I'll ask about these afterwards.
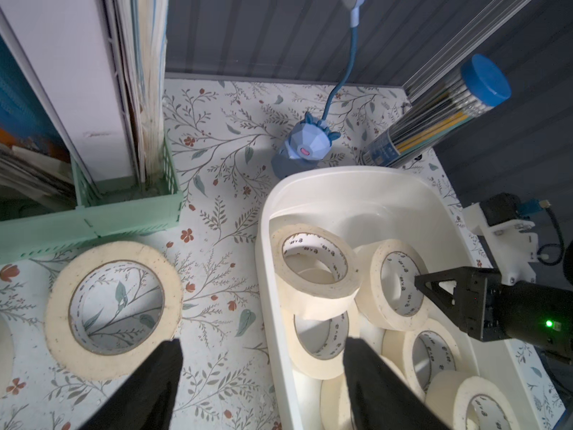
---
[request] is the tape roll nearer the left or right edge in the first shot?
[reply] Left.
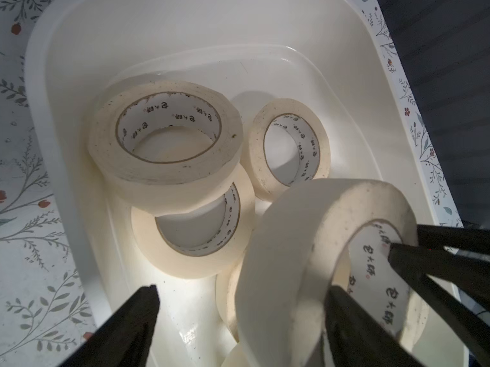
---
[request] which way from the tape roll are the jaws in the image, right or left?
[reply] Right.
